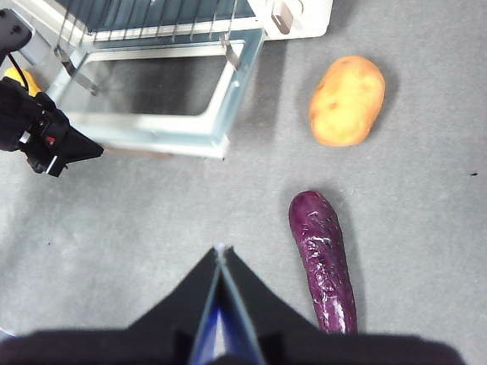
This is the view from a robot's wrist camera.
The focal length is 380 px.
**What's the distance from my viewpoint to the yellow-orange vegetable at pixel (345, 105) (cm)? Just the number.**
34.7

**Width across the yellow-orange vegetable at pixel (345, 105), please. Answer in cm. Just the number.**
6.3

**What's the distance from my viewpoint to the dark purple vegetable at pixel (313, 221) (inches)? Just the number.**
13.5

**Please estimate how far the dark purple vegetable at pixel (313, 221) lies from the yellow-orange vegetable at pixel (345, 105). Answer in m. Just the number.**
0.109

